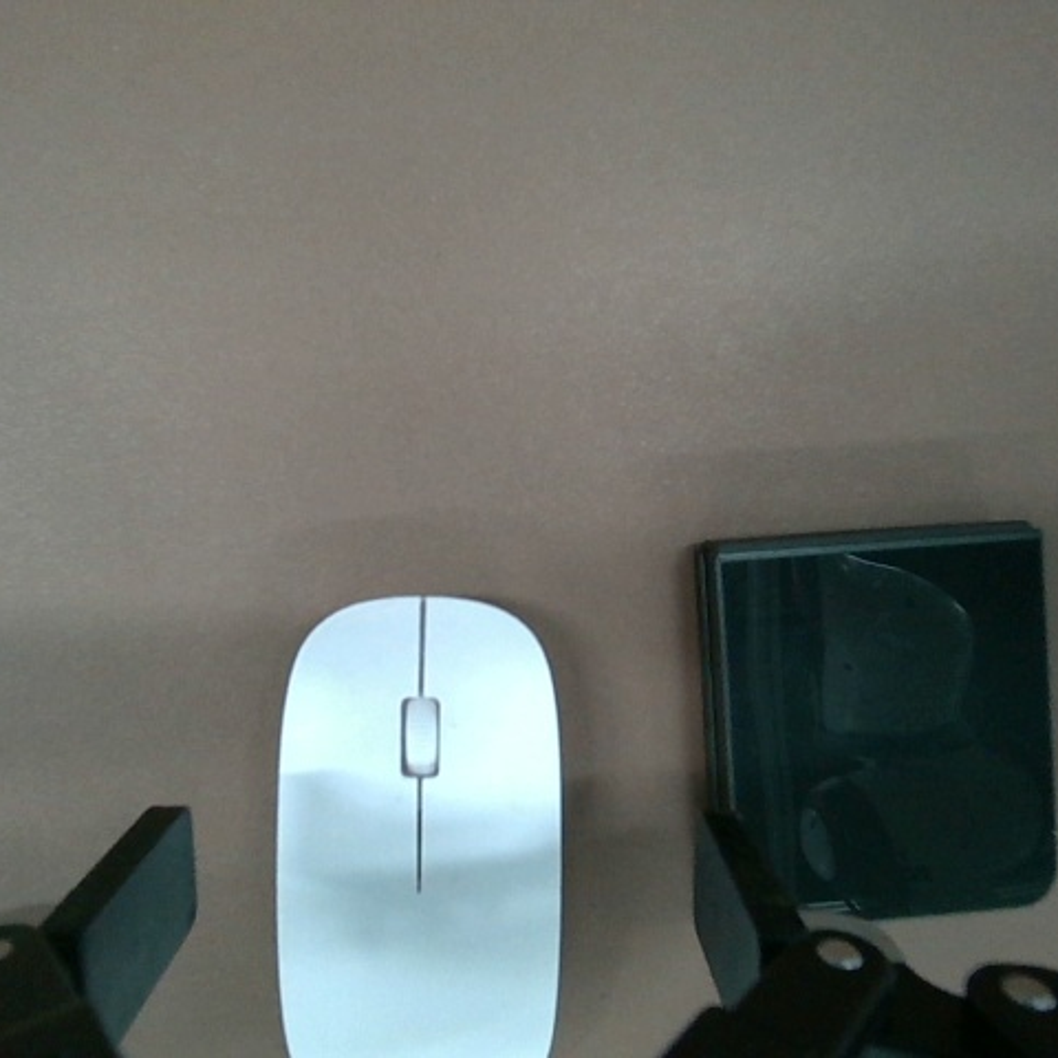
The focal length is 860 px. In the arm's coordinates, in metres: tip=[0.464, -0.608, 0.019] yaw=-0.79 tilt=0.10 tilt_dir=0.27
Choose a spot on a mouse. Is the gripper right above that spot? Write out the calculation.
Mouse: at (419, 851)
Going straight down, the gripper lands at: (445, 857)
Offset right in the image: about -0.005 m
Offset up in the image: about 0.001 m
Image right, in the arm's axes = (cos(yaw), sin(yaw)) = (cos(-0.79), sin(-0.79)) = (0.704, -0.710)
Image up, in the arm's axes = (-sin(yaw), cos(yaw)) = (0.710, 0.704)
Move = offset right * image right + offset up * image up = -0.005 * (0.704, -0.710) + 0.001 * (0.710, 0.704) = (-0.003, 0.004) m
Goal = tip + move = (0.464, -0.608) + (-0.003, 0.004) = (0.461, -0.604) m
Length of the move = sqrt((-0.003)^2 + 0.004^2) = 0.005 m
Lined up (within 0.02 m)? 0.005 < 0.02, so yes
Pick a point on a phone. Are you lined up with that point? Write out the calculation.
Phone: at (882, 717)
Going straight down, the gripper lands at: (445, 857)
Offset right in the image: about 0.093 m
Offset up in the image: about 0.022 m
Image right, in the arm's axes = (cos(yaw), sin(yaw)) = (cos(-0.79), sin(-0.79)) = (0.704, -0.710)
Image up, in the arm's axes = (-sin(yaw), cos(yaw)) = (0.710, 0.704)
Move = offset right * image right + offset up * image up = 0.093 * (0.704, -0.710) + 0.022 * (0.710, 0.704) = (0.081, -0.051) m
Goal = tip + move = (0.464, -0.608) + (0.081, -0.051) = (0.545, -0.659) m
Length of the move = sqrt(0.081^2 + (-0.051)^2) = 0.096 m
Lined up (within 0.02 m)? 0.096 >= 0.02, so no
